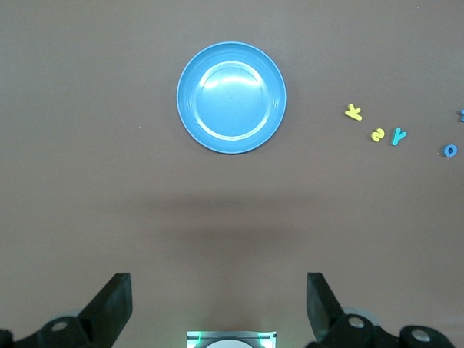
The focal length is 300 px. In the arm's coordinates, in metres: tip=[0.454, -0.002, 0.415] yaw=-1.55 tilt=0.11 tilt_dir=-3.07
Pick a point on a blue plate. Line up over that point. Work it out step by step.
Blue plate: at (230, 96)
Spot straight below the gripper: (232, 156)
Offset right in the image ≈ -0.001 m
Offset up in the image ≈ 0.113 m
Image right, in the arm's axes = (cos(yaw), sin(yaw)) = (cos(-1.55), sin(-1.55)) = (0.021, -1.000)
Image up, in the arm's axes = (-sin(yaw), cos(yaw)) = (1.000, 0.021)
Move = offset right × image right + offset up × image up = -0.001 × (0.021, -1.000) + 0.113 × (1.000, 0.021) = (0.113, 0.003) m
Goal = tip + move = (0.454, -0.002) + (0.113, 0.003) = (0.567, 0.001) m
Distance to move = √(0.113² + 0.003²) = 0.113 m
Already lined up (within 0.02 m)? 0.113 ≥ 0.02, so no
